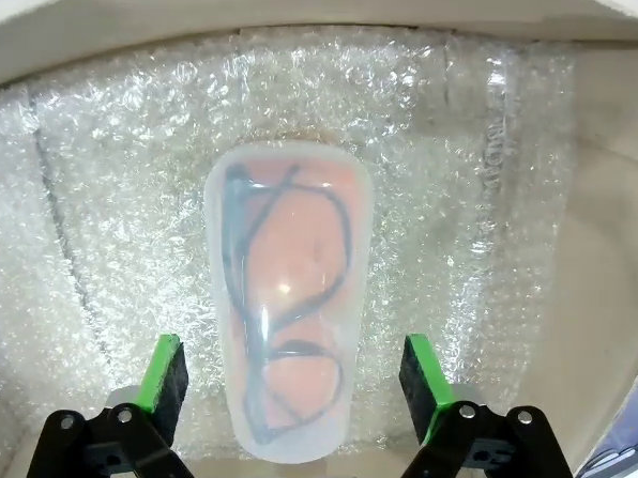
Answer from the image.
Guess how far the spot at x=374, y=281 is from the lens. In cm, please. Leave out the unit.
17.3

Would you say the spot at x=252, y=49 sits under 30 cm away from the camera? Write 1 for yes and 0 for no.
1

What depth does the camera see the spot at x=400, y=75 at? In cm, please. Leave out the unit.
13.9

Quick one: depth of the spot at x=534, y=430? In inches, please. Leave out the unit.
3.2

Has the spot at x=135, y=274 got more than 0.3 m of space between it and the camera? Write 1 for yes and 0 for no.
0

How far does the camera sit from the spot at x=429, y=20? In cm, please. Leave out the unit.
11.6

